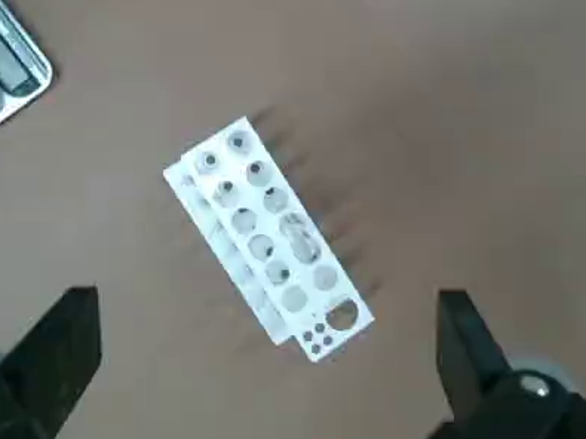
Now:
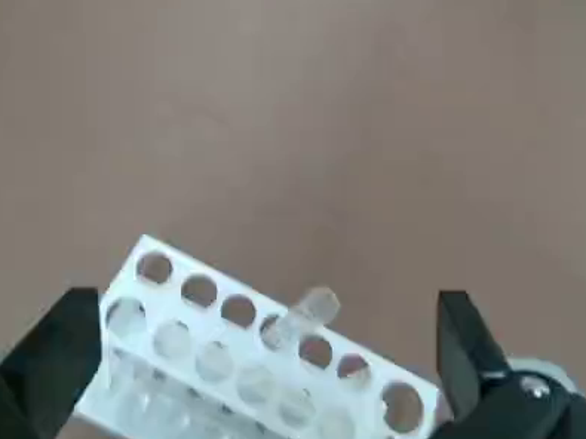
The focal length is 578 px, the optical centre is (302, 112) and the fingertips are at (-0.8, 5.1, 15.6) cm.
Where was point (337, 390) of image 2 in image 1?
[307, 279]
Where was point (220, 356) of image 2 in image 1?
[249, 219]
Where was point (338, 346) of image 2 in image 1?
[325, 258]
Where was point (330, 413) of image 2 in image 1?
[295, 288]
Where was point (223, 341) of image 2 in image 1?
[255, 212]
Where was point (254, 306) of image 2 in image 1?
[288, 201]
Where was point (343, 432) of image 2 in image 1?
[295, 303]
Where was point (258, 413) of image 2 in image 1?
[254, 262]
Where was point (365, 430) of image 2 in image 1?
[309, 310]
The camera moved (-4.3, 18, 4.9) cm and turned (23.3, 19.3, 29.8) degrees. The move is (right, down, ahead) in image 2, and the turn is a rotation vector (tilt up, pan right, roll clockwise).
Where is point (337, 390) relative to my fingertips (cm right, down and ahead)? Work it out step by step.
Same point in image 1: (307, 279)
Lens distortion: small
Corrected for the turn = (307, 279) rotated by (-23.3, -19.3, -29.8) degrees = (270, 611)
Parallax in y = 611 - 390 = 221 px
Pixels from centre = 611 - 112 = 499 px
Depth = (focal length * move down - pixels from centre * move ahead) / parallax = (578 * 18 - 499 * 4.9) / 221 = (10404 - 2445.1) / 221 = 7958.9 / 221 = 36.0 cm
Right of the camera ~ 2.2 cm
Down from the camera ~ 17.5 cm
From the fingertips = (right, down, depth) - fingertips = (2.2, 17.5, 36.0) - (-0.8, 5.1, 15.6) = (3.0, 12.4, 20.4) cm
Between the fingers? no
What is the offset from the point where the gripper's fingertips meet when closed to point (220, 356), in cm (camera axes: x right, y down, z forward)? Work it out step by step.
Same point in image 1: (249, 219)
Lens distortion: small
Corrected for the turn = (249, 219) rotated by (-23.3, -19.3, -29.8) degrees = (167, 587)
Parallax in y = 587 - 356 = 231 px
Pixels from centre = 587 - 112 = 475 px
Depth = (focal length * move down - pixels from centre * move ahead) / parallax = (578 * 18 - 475 * 4.9) / 231 = (10404 - 2327.5) / 231 = 8076.5 / 231 = 35.0 cm
Right of the camera ~ -5.0 cm
Down from the camera ~ 14.9 cm
From the fingertips = (right, down, depth) - fingertips = (-5.0, 14.9, 35.0) - (-0.8, 5.1, 15.6) = (-4.2, 9.8, 19.4) cm
Between the fingers? no
